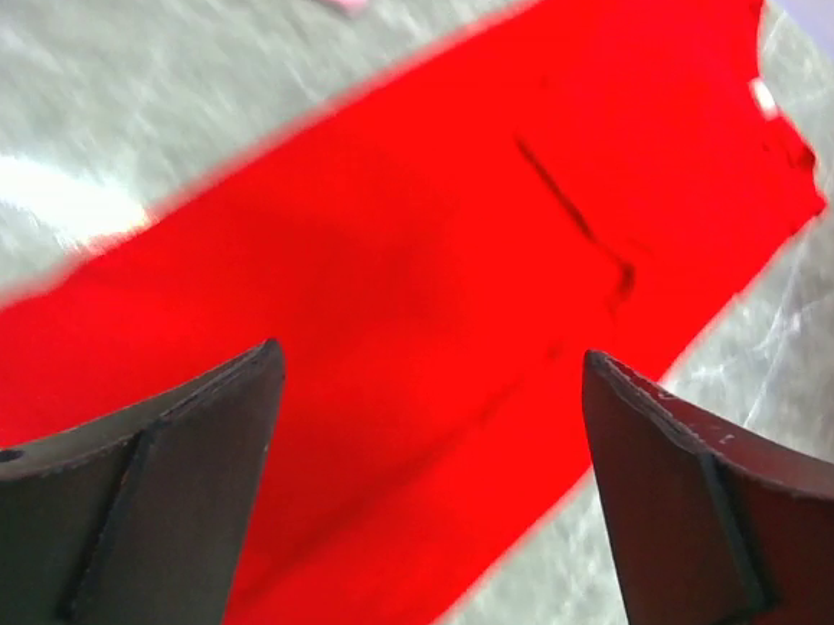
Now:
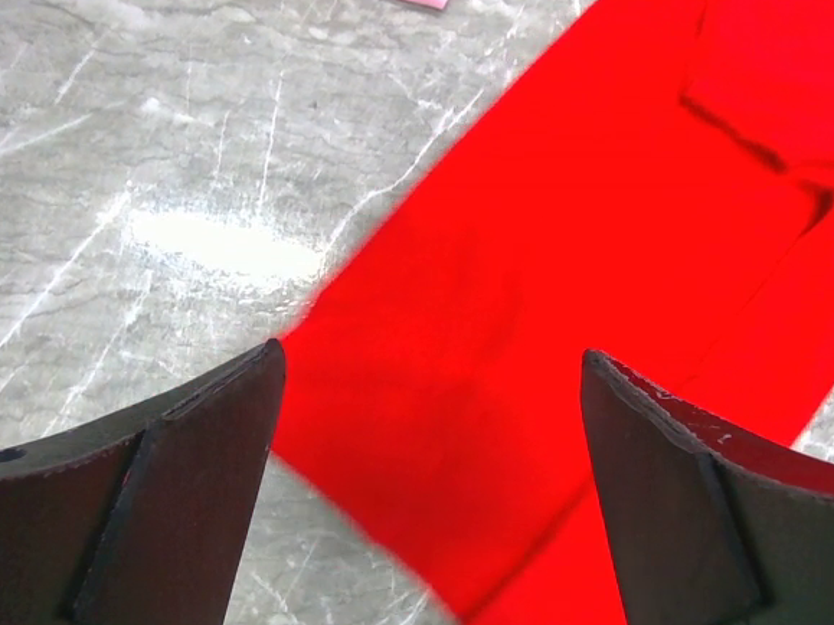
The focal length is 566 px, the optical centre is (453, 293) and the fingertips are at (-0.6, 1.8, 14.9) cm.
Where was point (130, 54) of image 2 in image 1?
out of view
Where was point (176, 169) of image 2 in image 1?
[26, 109]
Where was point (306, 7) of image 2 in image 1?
out of view
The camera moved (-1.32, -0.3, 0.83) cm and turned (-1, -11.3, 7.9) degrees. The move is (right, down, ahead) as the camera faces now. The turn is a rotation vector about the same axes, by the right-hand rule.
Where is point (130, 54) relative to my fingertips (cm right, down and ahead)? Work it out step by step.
Match in image 1: out of view, so can't triangulate
Depth by eye ≈ 26.8 cm
Right of the camera ≈ -15.5 cm
Down from the camera ≈ -11.5 cm
Offset = (right, down, depth) - fingertips = (-15.5, -11.5, 26.8) - (-0.6, 1.8, 14.9) = (-14.9, -13.3, 11.9) cm
Between the fingers? no
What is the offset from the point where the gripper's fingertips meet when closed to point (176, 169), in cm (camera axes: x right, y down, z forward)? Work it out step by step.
Match in image 1: (26, 109)
Lens distortion: small, but the point shifts too little to triangulate reliably
Depth by eye ≈ 27.2 cm
Right of the camera = (x - centre x) × depth / focal length = (176 - 453) × 27.2 / 566 = -13.3 cm
Down from the camera = (y - centre y) × depth / focal length = (169 - 293) × 27.2 / 566 = -6.0 cm
Offset = (right, down, depth) - fingertips = (-13.3, -6.0, 27.2) - (-0.6, 1.8, 14.9) = (-12.7, -7.8, 12.3) cm
Between the fingers? no
